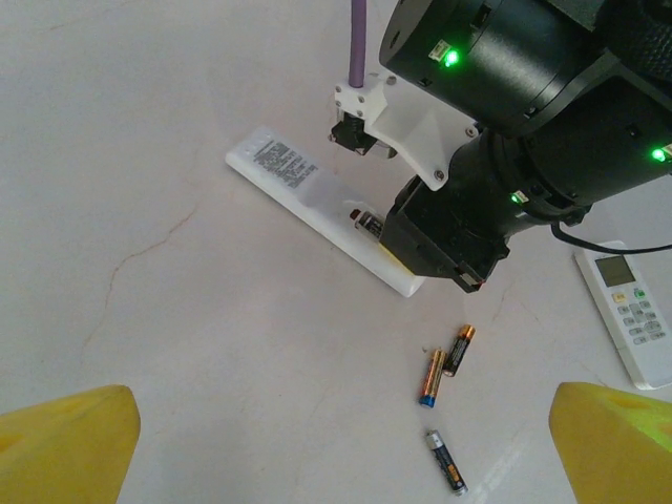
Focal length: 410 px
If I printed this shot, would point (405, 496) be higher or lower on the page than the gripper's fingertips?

Lower.

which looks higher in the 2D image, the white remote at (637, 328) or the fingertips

The white remote at (637, 328).

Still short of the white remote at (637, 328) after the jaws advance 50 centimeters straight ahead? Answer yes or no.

No.

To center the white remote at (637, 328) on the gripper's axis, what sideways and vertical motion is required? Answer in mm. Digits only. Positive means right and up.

[258, -141]

